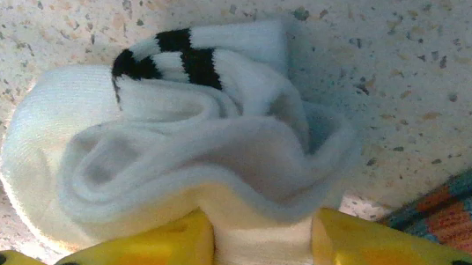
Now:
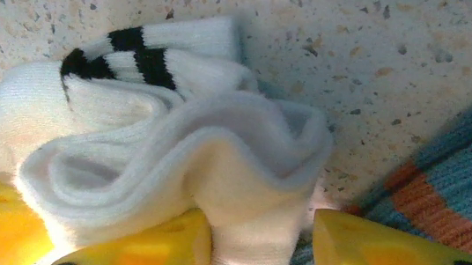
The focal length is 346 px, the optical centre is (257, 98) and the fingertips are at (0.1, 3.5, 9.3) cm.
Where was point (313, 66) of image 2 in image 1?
[363, 103]
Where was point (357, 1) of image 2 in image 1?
[415, 49]
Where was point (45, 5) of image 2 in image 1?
[87, 15]
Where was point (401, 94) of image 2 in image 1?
[446, 137]
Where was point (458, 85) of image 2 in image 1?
out of view
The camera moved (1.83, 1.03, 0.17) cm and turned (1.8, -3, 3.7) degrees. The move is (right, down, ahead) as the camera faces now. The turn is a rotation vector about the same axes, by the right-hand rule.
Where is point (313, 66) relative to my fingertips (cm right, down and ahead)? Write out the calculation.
Same point in image 1: (363, 103)
Lens distortion: small
With the camera's turn undone = (363, 103) rotated by (-1.8, 3, -3.7) degrees = (384, 106)
Parallax in x = 384 - 313 = 71 px
Pixels from centre = 384 - 257 = 127 px
Depth = (focal length * move right - pixels from centre * move ahead) / parallax = (346 * 1.83 - 127 * 0.17) / 71 = (633.18 - 21.59) / 71 = 611.59 / 71 = 8.6 cm
Right of the camera = (x - centre x) * depth / focal length = (313 - 257) * 8.6 / 346 = 1.4 cm
Down from the camera = (y - centre y) * depth / focal length = (66 - 98) * 8.6 / 346 = -0.8 cm
From the fingertips = (right, down, depth) - fingertips = (1.4, -0.8, 8.6) - (0.1, 3.5, 9.3) = (1.3, -4.3, -0.7) cm
Between the fingers? no
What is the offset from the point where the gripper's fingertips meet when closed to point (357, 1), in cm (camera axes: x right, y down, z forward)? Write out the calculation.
Same point in image 1: (415, 49)
Lens distortion: small
With the camera's turn undone = (415, 49) rotated by (-1.8, 3, -3.7) degrees = (433, 48)
Parallax in x = 433 - 357 = 76 px
Pixels from centre = 433 - 257 = 176 px
Depth = (focal length * move right - pixels from centre * move ahead) / parallax = (346 * 1.83 - 176 * 0.17) / 76 = (633.18 - 29.92) / 76 = 603.26 / 76 = 7.9 cm
Right of the camera = (x - centre x) * depth / focal length = (357 - 257) * 7.9 / 346 = 2.3 cm
Down from the camera = (y - centre y) * depth / focal length = (1 - 98) * 7.9 / 346 = -2.2 cm
From the fingertips = (right, down, depth) - fingertips = (2.3, -2.2, 7.9) - (0.1, 3.5, 9.3) = (2.2, -5.7, -1.4) cm
Between the fingers? no
